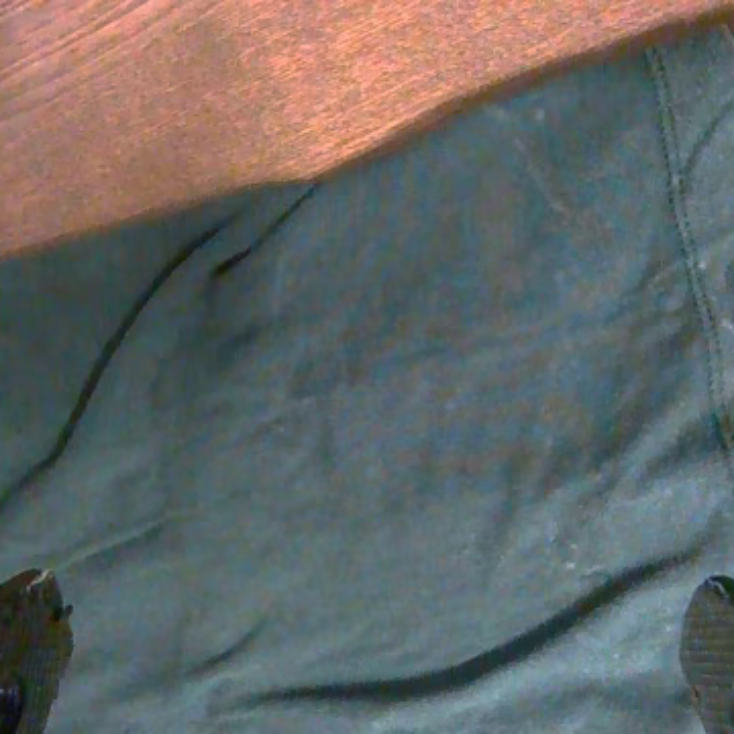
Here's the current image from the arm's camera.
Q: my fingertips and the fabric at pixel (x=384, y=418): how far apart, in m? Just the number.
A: 0.148
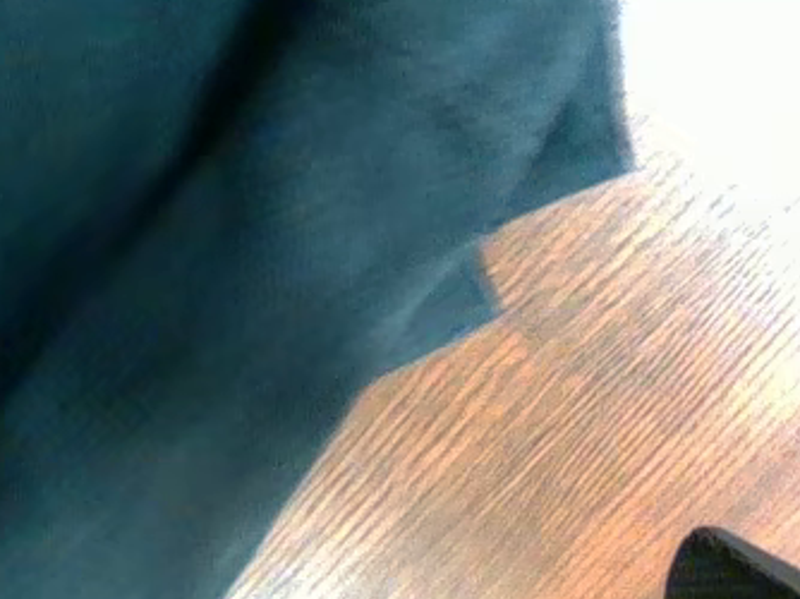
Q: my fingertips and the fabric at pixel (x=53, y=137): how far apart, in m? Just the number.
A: 0.079
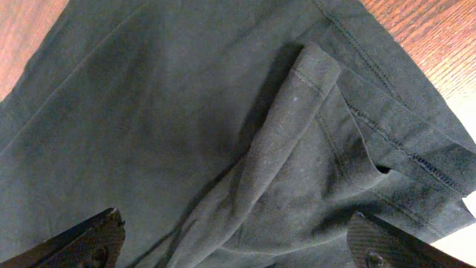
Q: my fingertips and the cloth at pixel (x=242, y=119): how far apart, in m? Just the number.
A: 0.126
